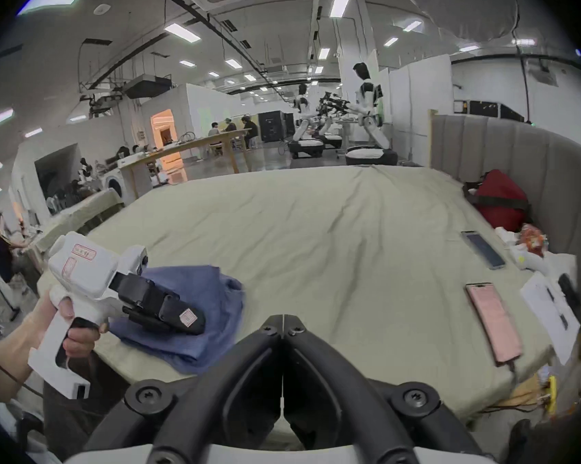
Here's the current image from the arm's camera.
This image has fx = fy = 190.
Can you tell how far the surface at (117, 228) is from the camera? About 75.1cm
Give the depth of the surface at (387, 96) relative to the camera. About 300.2cm
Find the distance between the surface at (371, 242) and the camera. About 40.8cm
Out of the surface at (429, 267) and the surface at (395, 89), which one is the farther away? The surface at (395, 89)
